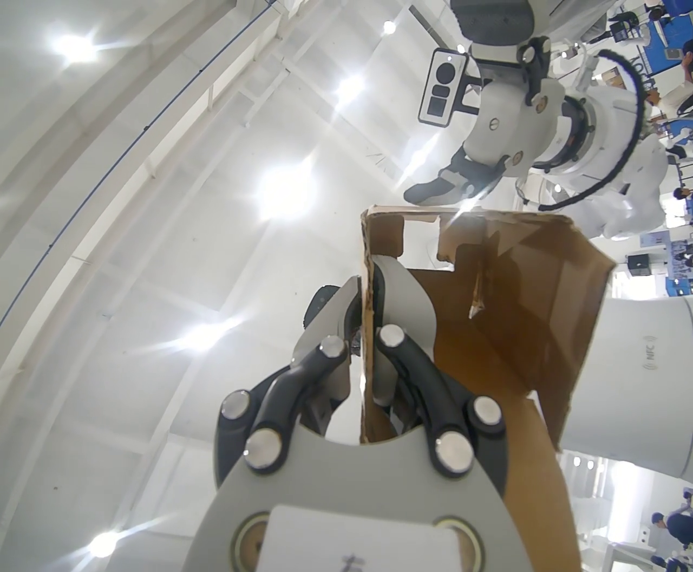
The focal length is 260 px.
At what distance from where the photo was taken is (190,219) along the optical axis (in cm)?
352.5

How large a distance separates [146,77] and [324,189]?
273.4 cm

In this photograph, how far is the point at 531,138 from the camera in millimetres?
190

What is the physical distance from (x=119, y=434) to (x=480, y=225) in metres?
4.886

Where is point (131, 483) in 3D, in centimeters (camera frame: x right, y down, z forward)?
(-303.2, 286.0, 311.0)

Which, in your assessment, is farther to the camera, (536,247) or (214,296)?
(214,296)

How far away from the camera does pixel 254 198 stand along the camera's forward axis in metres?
3.741

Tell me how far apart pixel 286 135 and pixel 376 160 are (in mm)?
1445

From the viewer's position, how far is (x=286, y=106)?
3.809 m

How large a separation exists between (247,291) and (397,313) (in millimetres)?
3977

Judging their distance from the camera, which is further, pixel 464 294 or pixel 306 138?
pixel 306 138

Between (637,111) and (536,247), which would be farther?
(637,111)

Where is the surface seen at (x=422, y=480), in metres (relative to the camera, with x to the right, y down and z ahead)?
(0.015, 0.045, 0.055)

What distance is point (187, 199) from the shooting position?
347.1 centimetres

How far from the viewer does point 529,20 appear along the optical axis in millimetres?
129

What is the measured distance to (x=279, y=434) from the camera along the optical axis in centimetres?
6.2

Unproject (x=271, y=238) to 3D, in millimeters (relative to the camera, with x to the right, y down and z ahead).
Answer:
(-1215, -506, 3805)

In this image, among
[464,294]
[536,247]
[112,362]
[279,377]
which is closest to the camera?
[279,377]

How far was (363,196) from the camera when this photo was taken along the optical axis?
4.114 m

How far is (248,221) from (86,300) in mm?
2309

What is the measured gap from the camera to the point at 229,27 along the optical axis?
340.6 centimetres

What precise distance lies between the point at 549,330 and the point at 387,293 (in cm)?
9.6

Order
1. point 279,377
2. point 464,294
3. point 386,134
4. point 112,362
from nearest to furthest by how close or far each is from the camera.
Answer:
point 279,377 → point 464,294 → point 112,362 → point 386,134
